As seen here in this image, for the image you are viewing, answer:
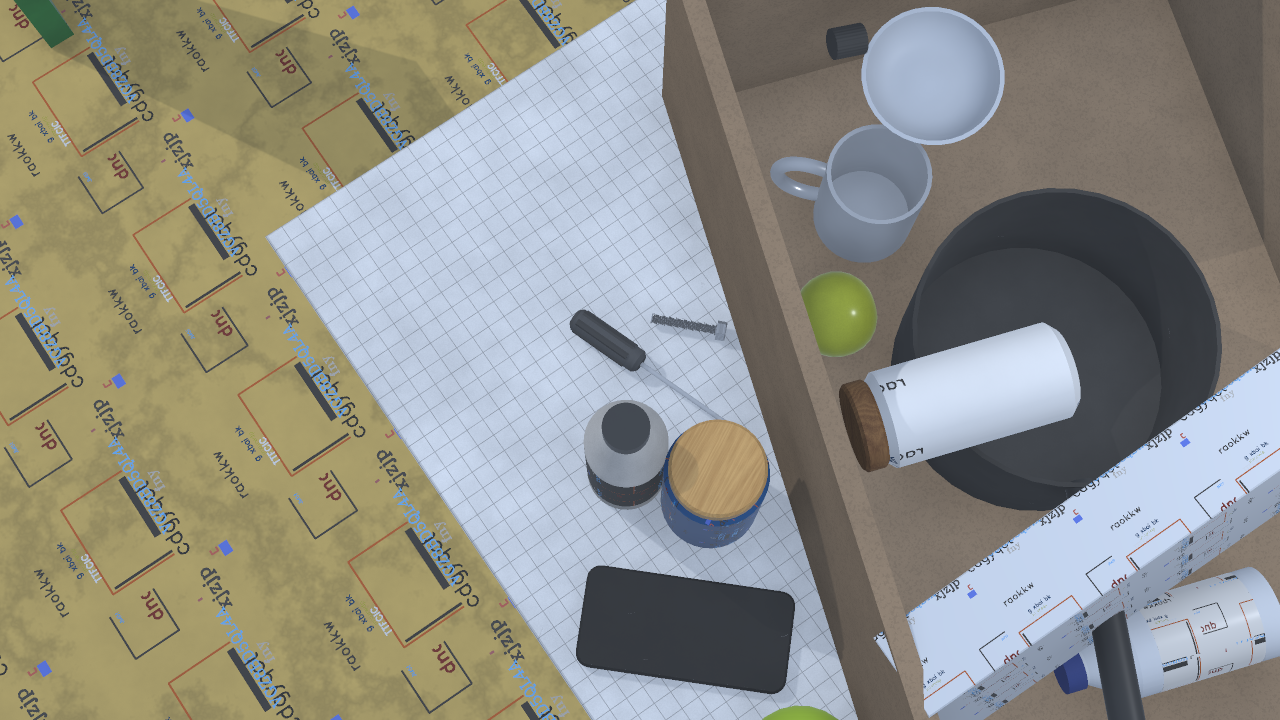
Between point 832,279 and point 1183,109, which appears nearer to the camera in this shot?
point 832,279

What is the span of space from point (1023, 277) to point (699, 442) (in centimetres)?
30.4

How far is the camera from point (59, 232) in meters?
2.238

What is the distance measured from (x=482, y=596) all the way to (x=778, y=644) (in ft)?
3.286

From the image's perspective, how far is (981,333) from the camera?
48.37 inches

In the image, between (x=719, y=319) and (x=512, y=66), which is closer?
(x=719, y=319)

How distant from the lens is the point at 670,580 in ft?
3.884

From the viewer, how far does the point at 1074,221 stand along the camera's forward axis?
1.183m

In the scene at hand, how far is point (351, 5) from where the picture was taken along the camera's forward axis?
2.317 metres

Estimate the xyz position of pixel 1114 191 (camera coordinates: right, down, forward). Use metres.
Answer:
(0.346, -0.123, 1.259)

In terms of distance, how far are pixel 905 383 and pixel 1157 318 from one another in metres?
0.263

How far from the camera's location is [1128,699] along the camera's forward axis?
1034mm

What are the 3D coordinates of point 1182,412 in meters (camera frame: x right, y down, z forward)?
(0.362, 0.035, 1.151)

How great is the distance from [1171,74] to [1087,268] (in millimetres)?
168

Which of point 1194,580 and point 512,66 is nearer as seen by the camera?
point 1194,580

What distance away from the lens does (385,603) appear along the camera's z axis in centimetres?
212.5

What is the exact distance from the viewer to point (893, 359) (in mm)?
1213
